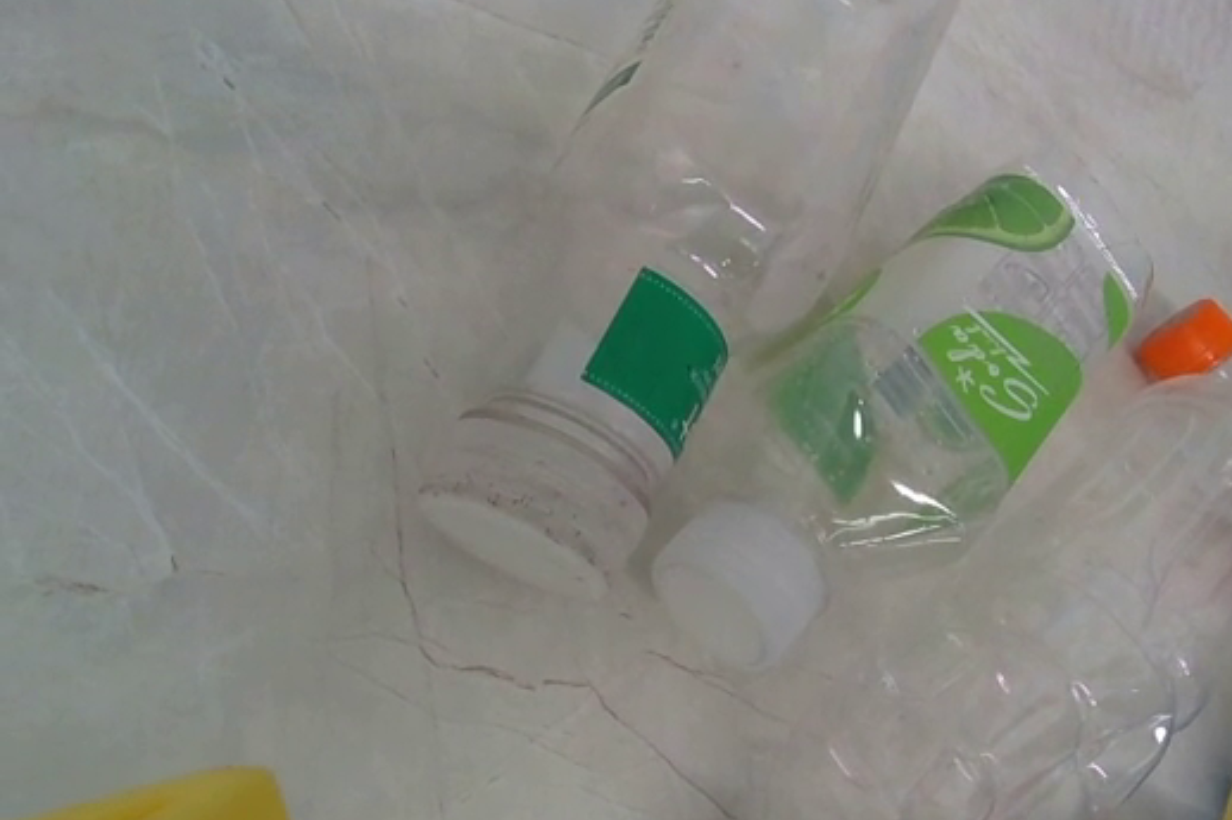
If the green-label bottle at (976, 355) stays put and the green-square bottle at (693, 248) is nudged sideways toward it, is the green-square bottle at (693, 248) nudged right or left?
Right.
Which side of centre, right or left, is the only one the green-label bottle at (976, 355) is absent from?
Left.
